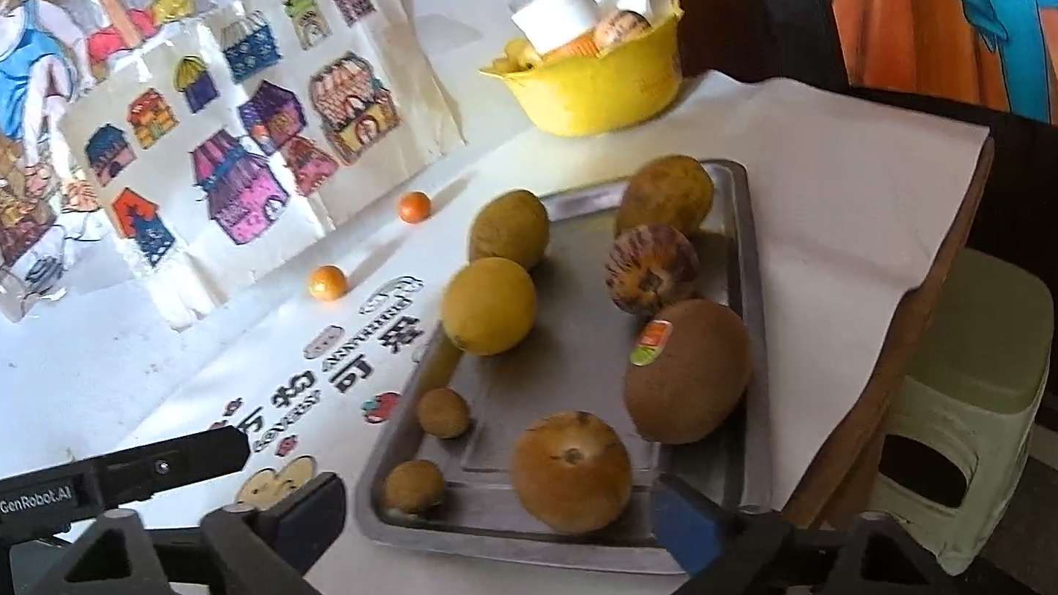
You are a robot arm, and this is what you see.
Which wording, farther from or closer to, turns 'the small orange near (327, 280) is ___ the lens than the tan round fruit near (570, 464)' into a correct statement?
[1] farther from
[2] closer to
[1] farther from
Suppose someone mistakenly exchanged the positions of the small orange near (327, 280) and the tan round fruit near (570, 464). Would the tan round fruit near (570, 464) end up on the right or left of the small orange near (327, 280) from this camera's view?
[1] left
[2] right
[1] left
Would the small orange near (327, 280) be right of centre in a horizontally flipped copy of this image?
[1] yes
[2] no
[1] yes
